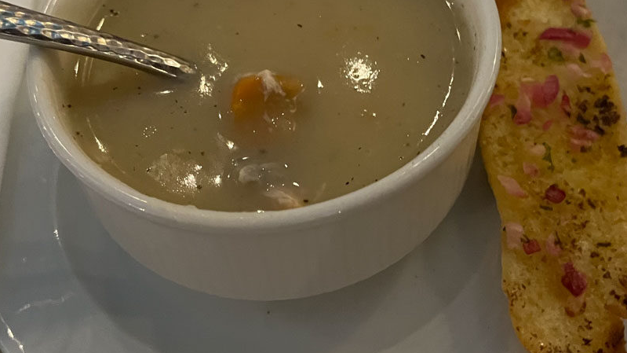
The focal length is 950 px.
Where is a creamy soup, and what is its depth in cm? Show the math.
Position in the image: (281, 51)
Edges: (67, 108), (458, 36)
Apparent size = √((458 − 67)² + (108 − 36)²) = 398 px
Real size ≈ 10.9 cm
Distance = focal length × real size / apparent size = 950 × 10.9 / 398 = 26.0 cm
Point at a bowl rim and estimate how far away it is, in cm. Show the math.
Position in the image: (267, 216)
Edges: (42, 132), (497, 47)
Apparent size = √((497 − 42)² + (132 − 47)²) = 463 px
Real size ≈ 10.5 cm
Distance = focal length × real size / apparent size = 950 × 10.5 / 463 = 21.5 cm
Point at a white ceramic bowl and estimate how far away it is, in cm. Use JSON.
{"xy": [317, 226], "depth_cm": 20.9}
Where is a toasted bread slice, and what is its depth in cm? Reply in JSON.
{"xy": [561, 163], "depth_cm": 25.8}
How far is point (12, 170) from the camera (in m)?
0.264
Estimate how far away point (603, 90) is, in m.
0.270
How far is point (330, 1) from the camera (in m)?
0.279
